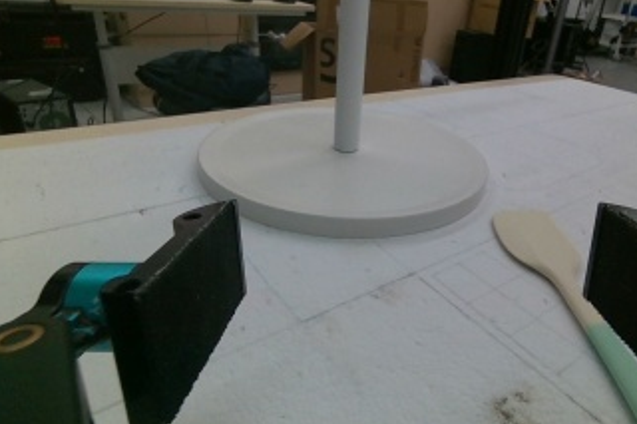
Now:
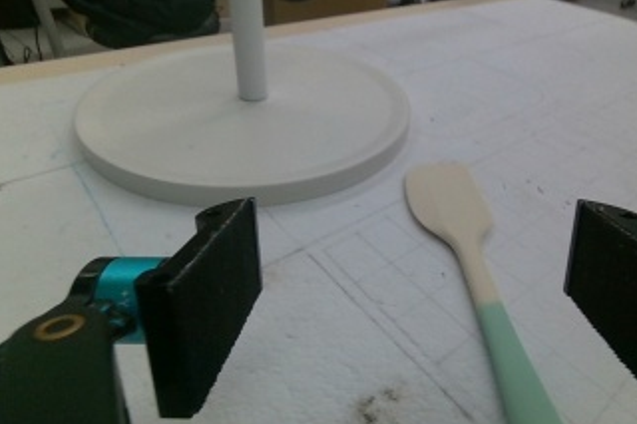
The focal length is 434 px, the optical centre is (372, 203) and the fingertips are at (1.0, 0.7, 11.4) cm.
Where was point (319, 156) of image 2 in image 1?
[415, 197]
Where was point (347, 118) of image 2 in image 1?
[433, 169]
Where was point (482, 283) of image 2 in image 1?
[584, 309]
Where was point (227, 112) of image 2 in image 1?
[326, 160]
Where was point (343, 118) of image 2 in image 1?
[429, 169]
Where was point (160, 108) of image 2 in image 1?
[268, 154]
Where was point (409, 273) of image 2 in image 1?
[514, 298]
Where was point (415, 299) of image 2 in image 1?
[524, 320]
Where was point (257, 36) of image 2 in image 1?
[358, 97]
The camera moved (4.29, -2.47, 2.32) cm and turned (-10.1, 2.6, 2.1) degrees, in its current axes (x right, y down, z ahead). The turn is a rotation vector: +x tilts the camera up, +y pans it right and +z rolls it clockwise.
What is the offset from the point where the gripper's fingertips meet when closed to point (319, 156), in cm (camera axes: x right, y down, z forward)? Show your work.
Match in image 1: (415, 197)
Lens distortion: small
Without the rotation = (415, 197) rotated by (10.1, -2.6, -2.1) degrees = (394, 118)
Shift in x = 394 - 319 = 75 px
Pixels from centre = 394 - 372 = 22 px
Depth = (focal length * move right - pixels from centre * move ahead) / shift = (434 * 4.29 - 22 * 2.32) / 75 = (1861.86 - 51.04) / 75 = 1810.82 / 75 = 24.1 cm
Right of the camera = (x - centre x) * depth / focal length = (319 - 372) * 24.1 / 434 = -2.9 cm
Down from the camera = (y - centre y) * depth / focal length = (156 - 203) * 24.1 / 434 = -2.6 cm
From the fingertips = (right, down, depth) - fingertips = (-2.9, -2.6, 24.1) - (1.0, 0.7, 11.4) = (-3.9, -3.3, 12.7) cm
Between the fingers? no
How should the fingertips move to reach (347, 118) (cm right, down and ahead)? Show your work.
Match in image 1: (433, 169)
Lens distortion: small
Without the rotation = (433, 169) rotated by (10.1, -2.6, -2.1) degrees = (412, 89)
Shift in x = 412 - 347 = 65 px
Pixels from centre = 412 - 372 = 40 px
Depth = (focal length * move right - pixels from centre * move ahead) / shift = (434 * 4.29 - 40 * 2.32) / 65 = (1861.86 - 92.8) / 65 = 1769.06 / 65 = 27.2 cm
Right of the camera = (x - centre x) * depth / focal length = (347 - 372) * 27.2 / 434 = -1.6 cm
Down from the camera = (y - centre y) * depth / focal length = (118 - 203) * 27.2 / 434 = -5.3 cm
From the fingertips = (right, down, depth) - fingertips = (-1.6, -5.3, 27.2) - (1.0, 0.7, 11.4) = (-2.6, -6.0, 15.8) cm
Between the fingers? no
